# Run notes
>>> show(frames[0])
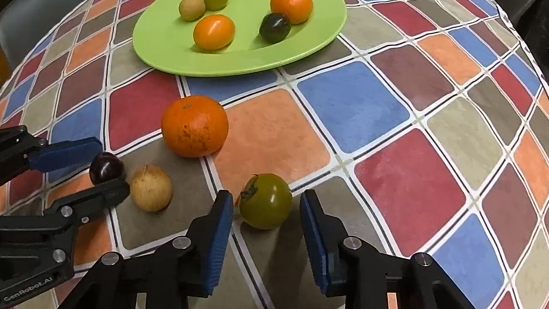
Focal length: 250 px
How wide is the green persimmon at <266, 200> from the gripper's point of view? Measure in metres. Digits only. 0.026
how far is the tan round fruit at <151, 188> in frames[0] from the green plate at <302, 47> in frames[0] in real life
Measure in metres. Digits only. 0.142
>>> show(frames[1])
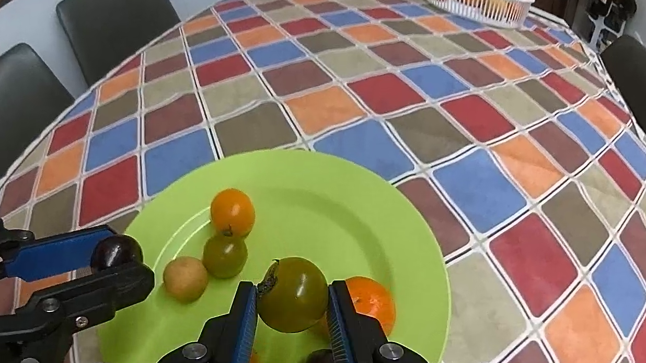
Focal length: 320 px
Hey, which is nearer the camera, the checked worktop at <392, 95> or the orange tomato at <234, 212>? orange tomato
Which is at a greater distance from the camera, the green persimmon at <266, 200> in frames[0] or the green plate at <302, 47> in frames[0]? green plate
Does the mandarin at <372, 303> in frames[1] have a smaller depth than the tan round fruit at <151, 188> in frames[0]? No
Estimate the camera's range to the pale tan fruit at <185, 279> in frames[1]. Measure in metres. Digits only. 0.180
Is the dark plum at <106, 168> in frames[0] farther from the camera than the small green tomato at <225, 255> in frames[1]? No
